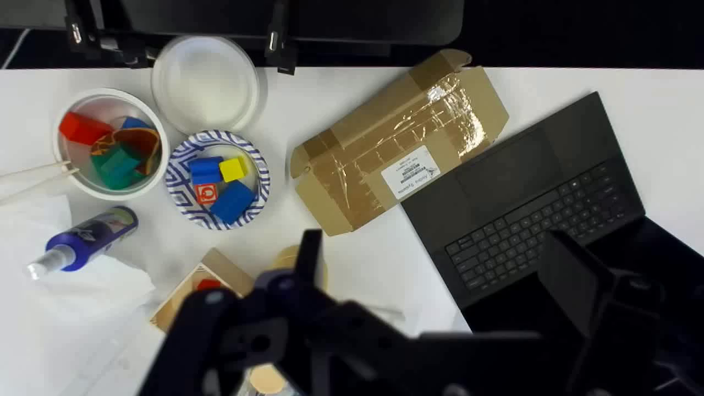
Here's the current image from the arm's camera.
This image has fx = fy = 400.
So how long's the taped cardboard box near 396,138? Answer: approximately 30.8 cm
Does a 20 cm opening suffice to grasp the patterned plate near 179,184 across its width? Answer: yes
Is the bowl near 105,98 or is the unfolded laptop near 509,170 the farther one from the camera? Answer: the unfolded laptop
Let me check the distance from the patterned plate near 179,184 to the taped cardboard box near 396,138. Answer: approximately 31.9 cm
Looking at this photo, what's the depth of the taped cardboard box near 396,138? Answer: approximately 55.8 cm
